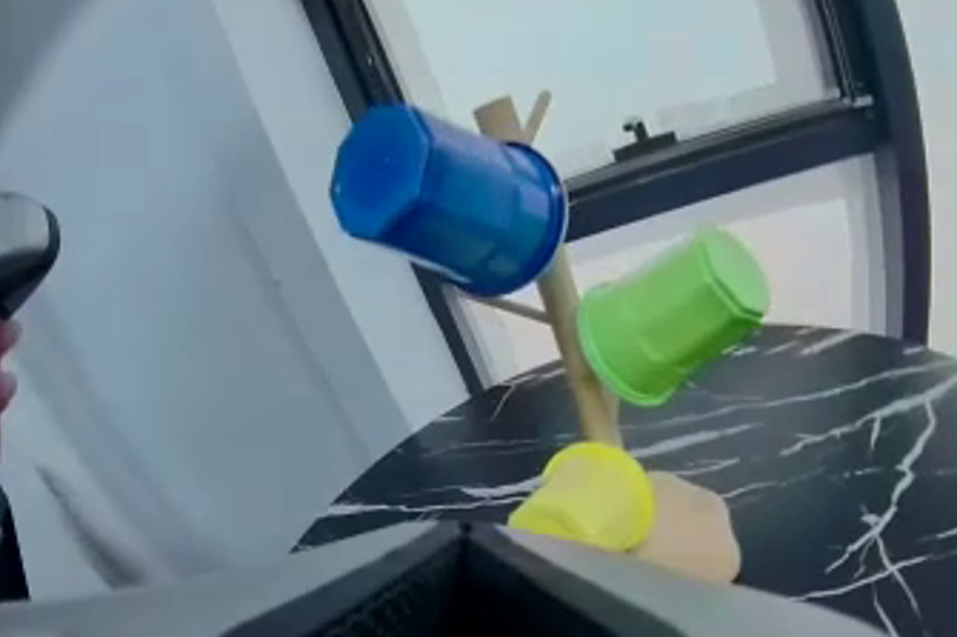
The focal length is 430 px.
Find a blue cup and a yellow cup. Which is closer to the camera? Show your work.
Blue cup: pixel (452, 198), depth: about 13.8 cm
Yellow cup: pixel (587, 501), depth: about 19.8 cm
Comparison: 13.8 < 19.8
Closer to the camera: blue cup
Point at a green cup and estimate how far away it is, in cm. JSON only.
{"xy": [669, 315], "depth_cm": 18.4}
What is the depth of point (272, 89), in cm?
51.3
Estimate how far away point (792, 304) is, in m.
0.78
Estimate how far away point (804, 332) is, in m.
0.46
